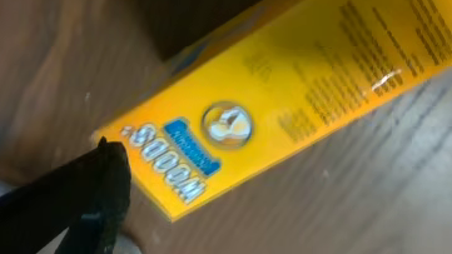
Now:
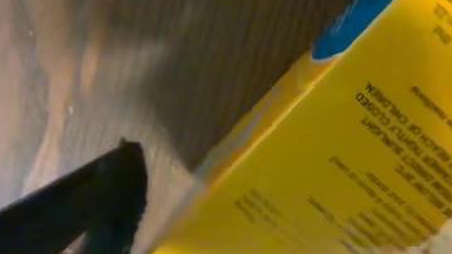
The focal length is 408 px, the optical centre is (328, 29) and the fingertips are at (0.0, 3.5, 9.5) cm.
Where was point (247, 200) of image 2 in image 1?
[253, 58]
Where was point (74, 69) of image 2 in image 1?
out of view
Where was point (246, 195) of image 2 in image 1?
[254, 55]
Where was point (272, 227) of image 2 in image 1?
[264, 80]
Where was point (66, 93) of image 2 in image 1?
[77, 16]
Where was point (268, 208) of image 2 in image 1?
[265, 66]
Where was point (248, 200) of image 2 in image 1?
[254, 58]
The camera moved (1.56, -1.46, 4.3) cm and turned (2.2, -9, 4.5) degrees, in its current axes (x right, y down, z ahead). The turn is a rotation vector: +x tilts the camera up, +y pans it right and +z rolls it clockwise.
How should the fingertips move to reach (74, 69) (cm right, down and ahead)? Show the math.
Match in image 1: out of view, so can't triangulate
Depth: about 14.5 cm
Right of the camera = (x - centre x) * depth / focal length = (74 - 328) * 14.5 / 408 = -9.0 cm
Down from the camera = (y - centre y) * depth / focal length = (69 - 29) * 14.5 / 408 = 1.4 cm
Offset = (right, down, depth) - fingertips = (-9.0, 1.4, 14.5) - (0.0, 3.5, 9.5) = (-9.0, -2.1, 5.0) cm
Between the fingers? no
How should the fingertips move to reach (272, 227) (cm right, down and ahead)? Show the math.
Match in image 1: (264, 80)
Lens distortion: small
With the camera's turn undone = (264, 80) rotated by (-2.2, 9, -4.5) degrees = (333, 98)
Parallax in y = 98 - 227 = -129 px
Pixels from centre = 98 - 29 = 69 px
Depth = (focal length * move down - pixels from centre * move ahead) / parallax = (408 * (-1.46) - 69 * 4.3) / (-129) = (-595.68 - 296.7) / (-129) = -892.38 / (-129) = 6.9 cm
Right of the camera = (x - centre x) * depth / focal length = (272 - 328) * 6.9 / 408 = -0.9 cm
Down from the camera = (y - centre y) * depth / focal length = (227 - 29) * 6.9 / 408 = 3.3 cm
Offset = (right, down, depth) - fingertips = (-0.9, 3.3, 6.9) - (0.0, 3.5, 9.5) = (-0.9, -0.2, -2.6) cm
Between the fingers? maybe
